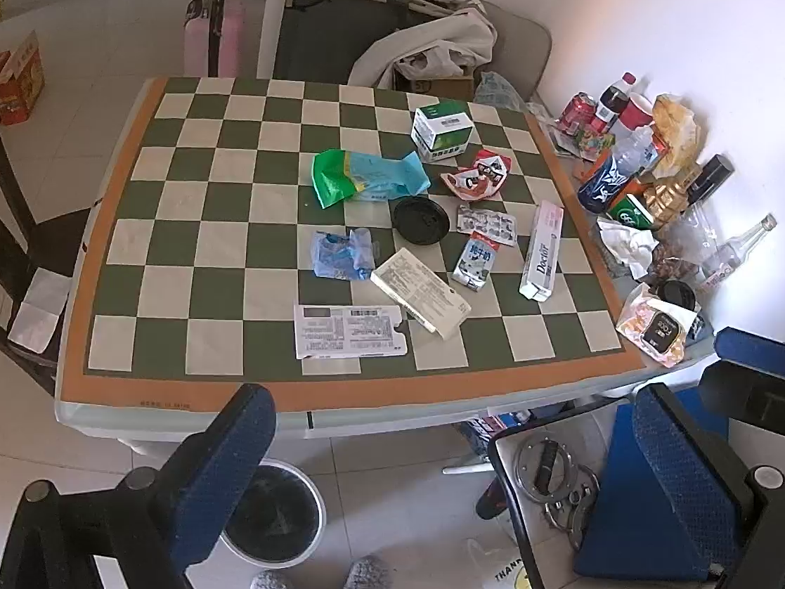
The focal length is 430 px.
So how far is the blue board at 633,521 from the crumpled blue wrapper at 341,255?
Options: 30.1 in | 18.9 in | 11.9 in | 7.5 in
30.1 in
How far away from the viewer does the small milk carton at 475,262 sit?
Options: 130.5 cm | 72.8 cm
72.8 cm
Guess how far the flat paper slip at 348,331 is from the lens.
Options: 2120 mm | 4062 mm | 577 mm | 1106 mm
577 mm
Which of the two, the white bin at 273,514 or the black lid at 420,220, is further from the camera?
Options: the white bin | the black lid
the white bin
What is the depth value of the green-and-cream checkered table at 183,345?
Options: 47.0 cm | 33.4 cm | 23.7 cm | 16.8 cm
47.0 cm
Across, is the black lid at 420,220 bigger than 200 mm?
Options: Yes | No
No
